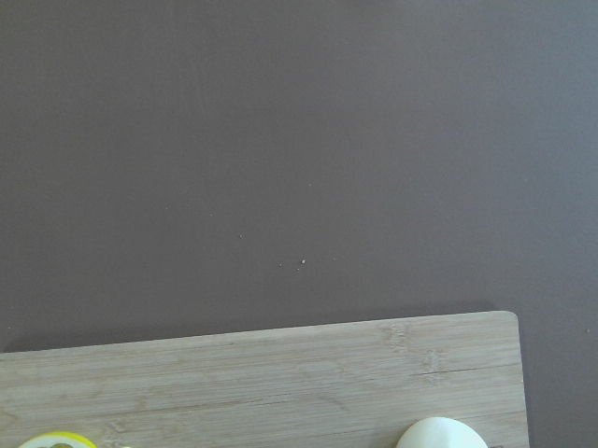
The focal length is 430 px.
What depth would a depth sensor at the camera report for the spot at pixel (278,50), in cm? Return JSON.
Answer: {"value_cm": 30.2}
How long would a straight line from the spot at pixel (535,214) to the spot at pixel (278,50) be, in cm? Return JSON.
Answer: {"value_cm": 22.0}
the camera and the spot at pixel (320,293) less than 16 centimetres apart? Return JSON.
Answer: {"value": false}
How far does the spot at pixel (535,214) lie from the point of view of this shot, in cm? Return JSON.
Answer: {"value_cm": 31.9}
